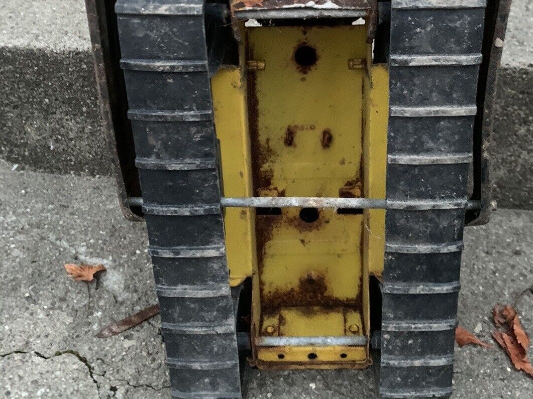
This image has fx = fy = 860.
How far does the horizontal metal rod seen at (301, 205) extend at its longest? Answer in cm. Reply in plain English.
The object referred to as the horizontal metal rod seen at (301, 205) is roughly 19.5 cm long.

depth from camera for the horizontal metal rod seen at (301, 205)
Answer in cm. Reply in plain English.
From the lens, the horizontal metal rod seen at (301, 205) is about 48.6 cm away.

I'm trying to tell which is farther from the camera, the yellow chassis or the track tread seen at (427, 160). Reply in plain English.
Of the yellow chassis and the track tread seen at (427, 160), the more remote from the camera is the yellow chassis.

